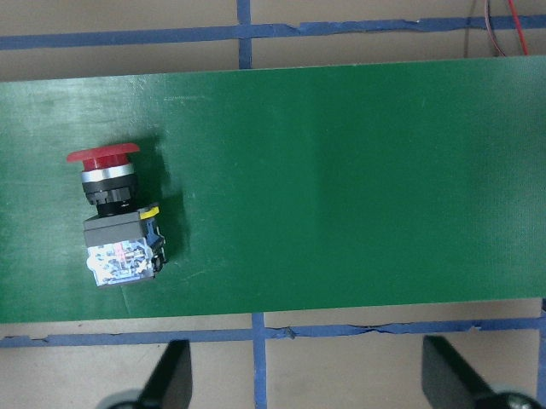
Measured from the camera, point (510, 388) is 34 cm away.
Measured from the camera, point (206, 35) is 30 cm away.
Measured from the camera, point (518, 34) is 30 cm away.
Measured from the camera, point (155, 129) is 24 cm away.
